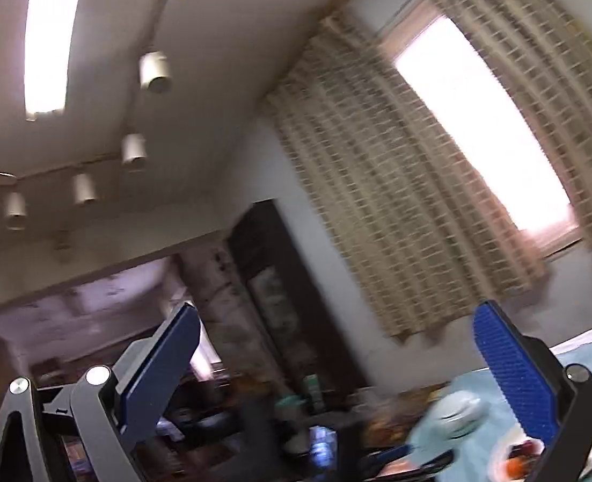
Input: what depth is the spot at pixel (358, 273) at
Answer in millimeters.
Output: It's 1682 mm away.
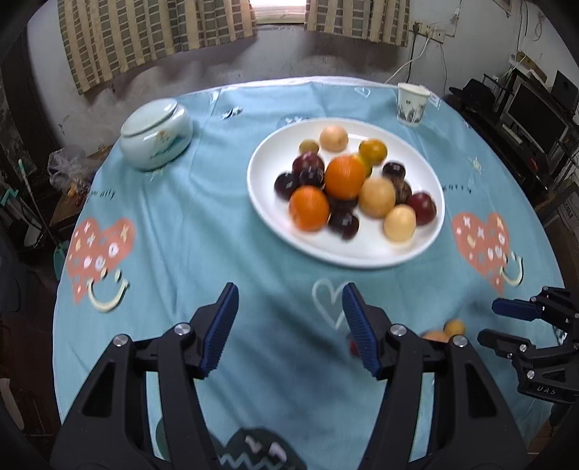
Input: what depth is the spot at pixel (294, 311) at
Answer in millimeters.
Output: It's 199 mm away.
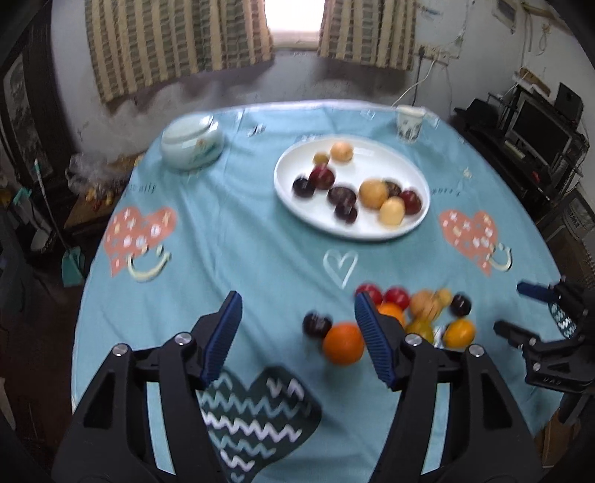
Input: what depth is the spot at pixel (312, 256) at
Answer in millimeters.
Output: It's 289 mm away.
